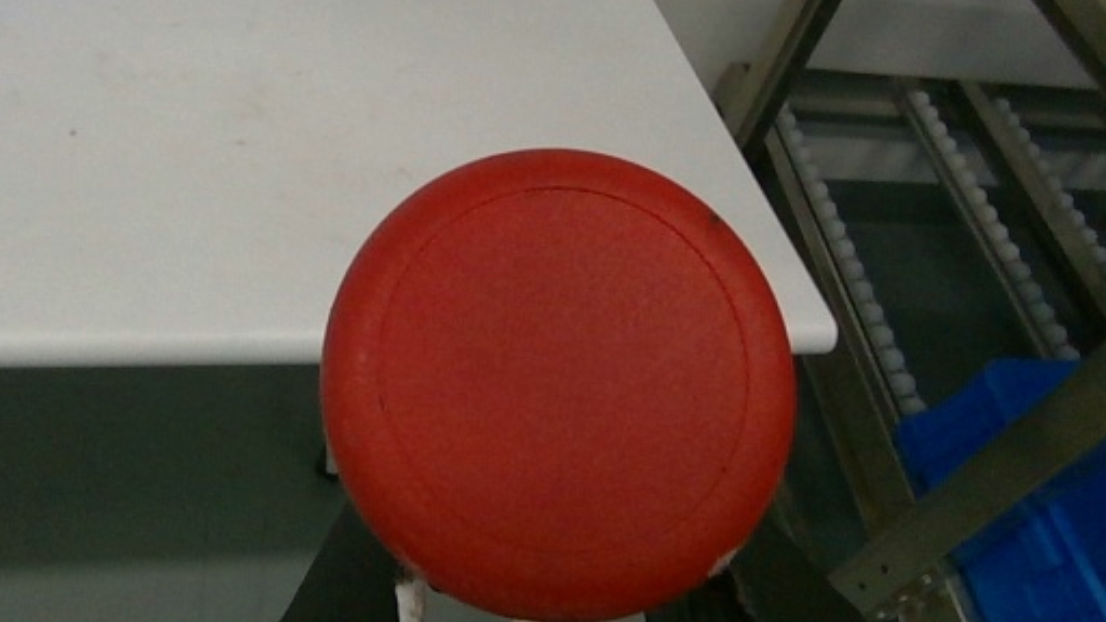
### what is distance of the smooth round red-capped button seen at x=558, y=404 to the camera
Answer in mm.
66 millimeters

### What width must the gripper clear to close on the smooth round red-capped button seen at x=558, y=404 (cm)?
3.7 centimeters

